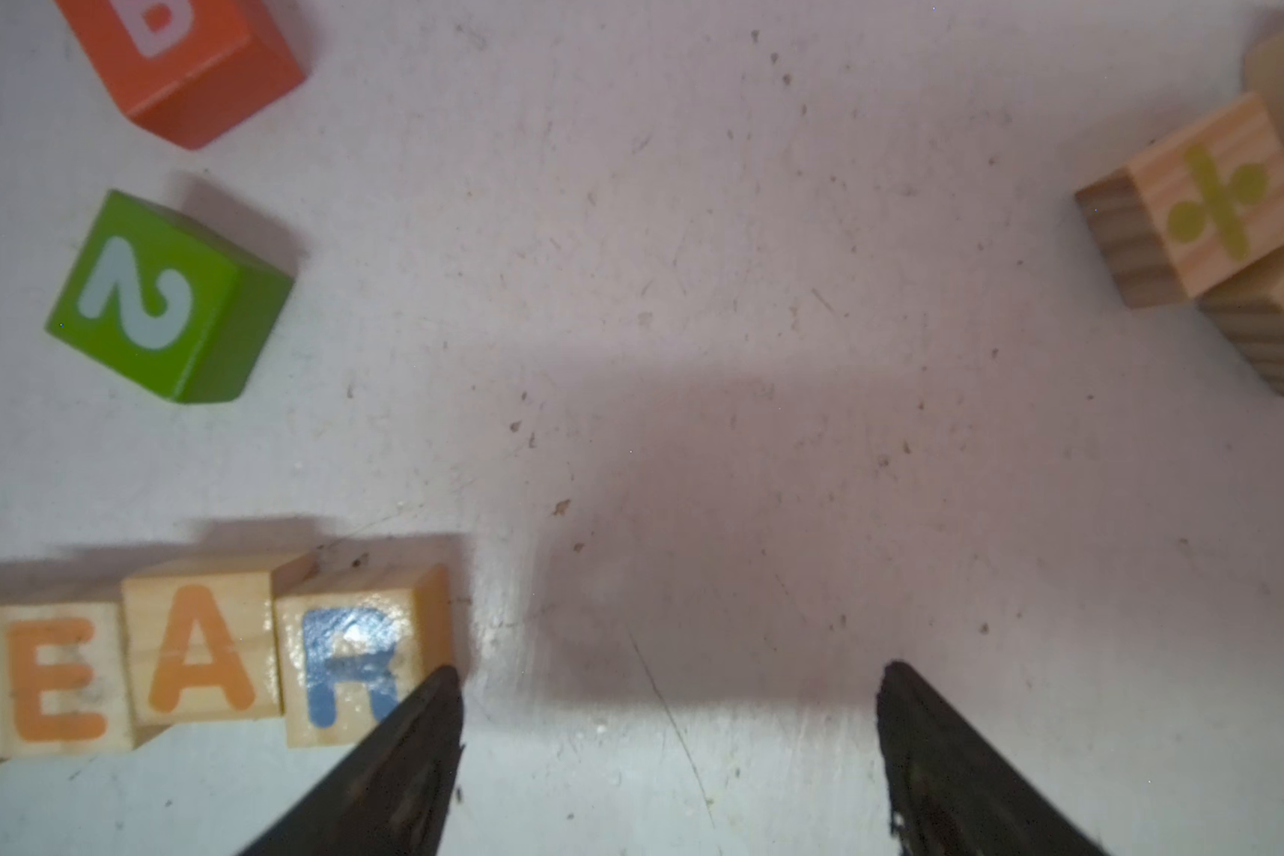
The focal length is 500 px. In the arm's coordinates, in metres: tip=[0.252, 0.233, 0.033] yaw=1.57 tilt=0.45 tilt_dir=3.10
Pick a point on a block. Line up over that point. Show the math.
Block: pixel (204, 647)
Spot straight below the gripper: (682, 629)
Gap right in the picture ~ -0.100 m
Gap up in the picture ~ 0.003 m
Picture right, in the arm's axes = (cos(yaw), sin(yaw)) = (cos(1.57), sin(1.57)) = (0.001, 1.000)
Picture up, in the arm's axes = (-sin(yaw), cos(yaw)) = (-1.000, 0.001)
Move = gap right * picture right + gap up * picture up = -0.100 * (0.001, 1.000) + 0.003 * (-1.000, 0.001) = (-0.003, -0.100) m
New position = tip + move = (0.252, 0.233) + (-0.003, -0.100) = (0.249, 0.133) m
Length of the move = sqrt((-0.003)**2 + (-0.100)**2) = 0.100 m
Lined up before the move (within 0.02 m)? 0.100 >= 0.02, so no
